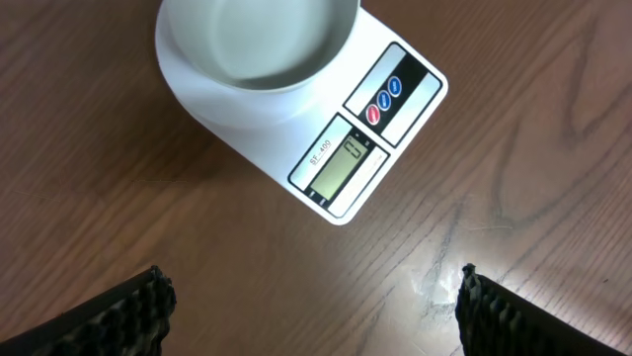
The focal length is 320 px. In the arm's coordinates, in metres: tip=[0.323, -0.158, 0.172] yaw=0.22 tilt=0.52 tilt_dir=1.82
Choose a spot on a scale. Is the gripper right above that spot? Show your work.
Scale: pixel (323, 133)
Where the gripper would land: (319, 230)
Error right in the image ≈ 0.002 m
Error up in the image ≈ 0.078 m
Image right, in the arm's axes = (cos(yaw), sin(yaw)) = (cos(0.22), sin(0.22)) = (0.976, 0.218)
Image up, in the arm's axes = (-sin(yaw), cos(yaw)) = (-0.218, 0.976)
Move = error right × image right + error up × image up = 0.002 × (0.976, 0.218) + 0.078 × (-0.218, 0.976) = (-0.015, 0.077) m
Goal = tip + move = (0.323, -0.158) + (-0.015, 0.077) = (0.308, -0.081) m
Length of the move = √((-0.015)² + 0.077²) = 0.078 m
Lined up (within 0.02 m)? 0.078 ≥ 0.02, so no
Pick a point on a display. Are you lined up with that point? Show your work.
Display: pixel (346, 159)
Where the gripper would land: (319, 230)
Error right in the image ≈ 0.020 m
Error up in the image ≈ 0.059 m
Image right, in the arm's axes = (cos(yaw), sin(yaw)) = (cos(0.22), sin(0.22)) = (0.976, 0.218)
Image up, in the arm's axes = (-sin(yaw), cos(yaw)) = (-0.218, 0.976)
Move = error right × image right + error up × image up = 0.020 × (0.976, 0.218) + 0.059 × (-0.218, 0.976) = (0.007, 0.062) m
Goal = tip + move = (0.323, -0.158) + (0.007, 0.062) = (0.330, -0.096) m
Length of the move = √(0.007² + 0.062²) = 0.062 m
Lined up (within 0.02 m)? 0.062 ≥ 0.02, so no
